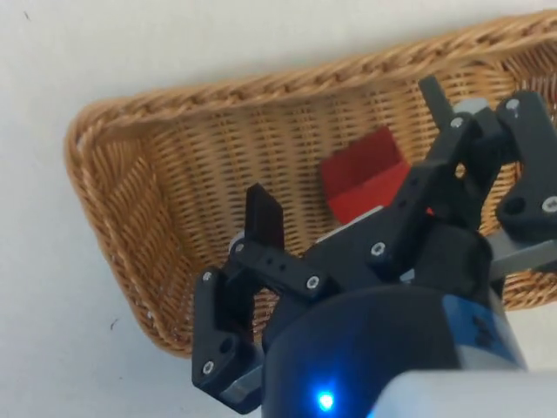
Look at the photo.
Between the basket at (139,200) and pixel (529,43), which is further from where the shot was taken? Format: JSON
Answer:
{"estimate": "basket at (139,200)"}
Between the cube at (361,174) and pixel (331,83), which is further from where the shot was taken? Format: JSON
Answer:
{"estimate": "cube at (361,174)"}
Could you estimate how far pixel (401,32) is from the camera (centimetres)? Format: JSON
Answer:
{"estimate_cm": 31.8}
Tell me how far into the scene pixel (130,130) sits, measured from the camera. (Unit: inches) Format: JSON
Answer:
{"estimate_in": 11.9}
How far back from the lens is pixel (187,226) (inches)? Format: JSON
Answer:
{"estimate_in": 14.7}
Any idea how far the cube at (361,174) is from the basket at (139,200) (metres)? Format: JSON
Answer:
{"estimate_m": 0.140}
